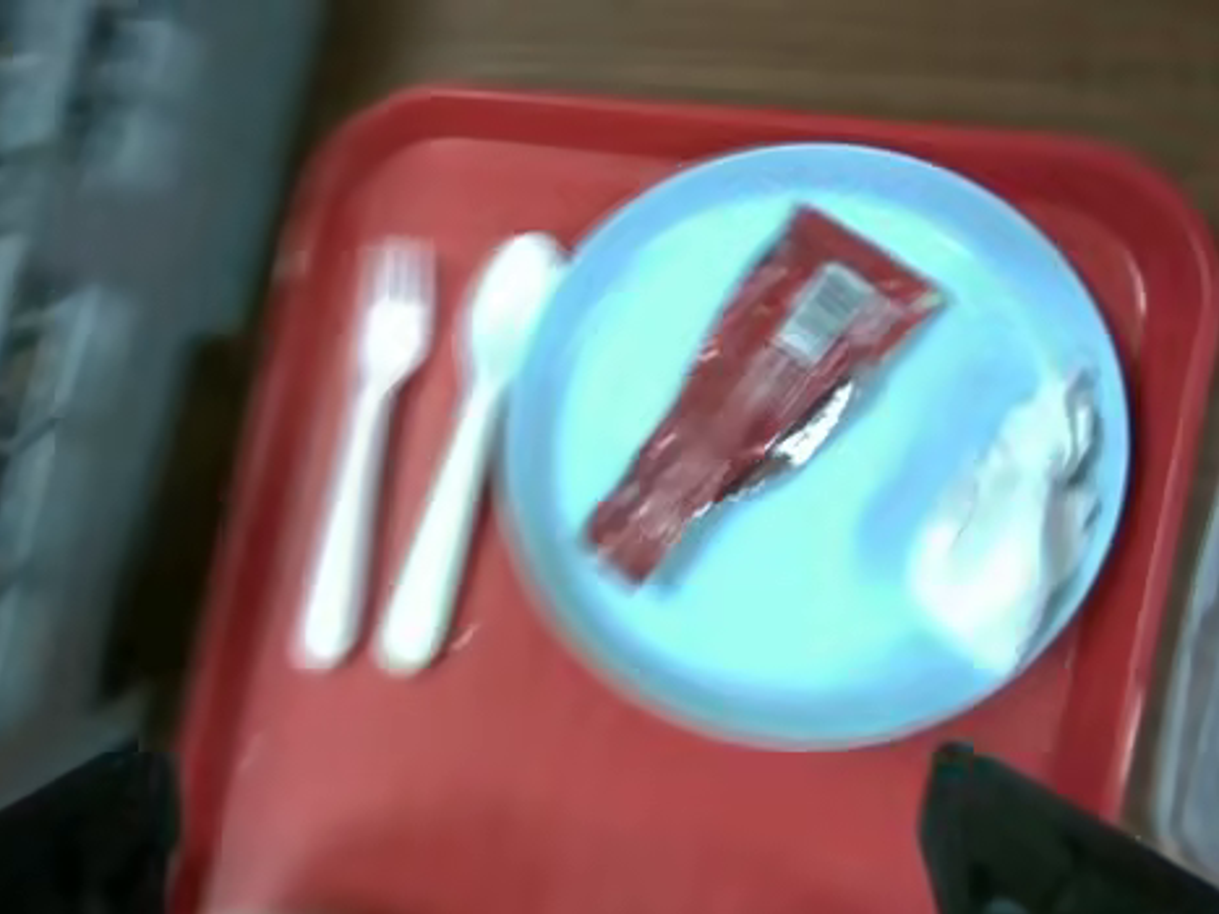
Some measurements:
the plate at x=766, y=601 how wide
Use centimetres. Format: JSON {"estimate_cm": 17.9}
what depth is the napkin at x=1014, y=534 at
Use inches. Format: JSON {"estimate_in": 9.4}
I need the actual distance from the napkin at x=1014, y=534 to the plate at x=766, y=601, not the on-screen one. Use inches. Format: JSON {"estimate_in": 2.9}
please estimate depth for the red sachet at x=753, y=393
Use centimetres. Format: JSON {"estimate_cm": 26.4}
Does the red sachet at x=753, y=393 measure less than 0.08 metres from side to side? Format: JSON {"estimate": true}
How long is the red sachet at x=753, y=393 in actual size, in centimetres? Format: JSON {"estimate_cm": 13.0}
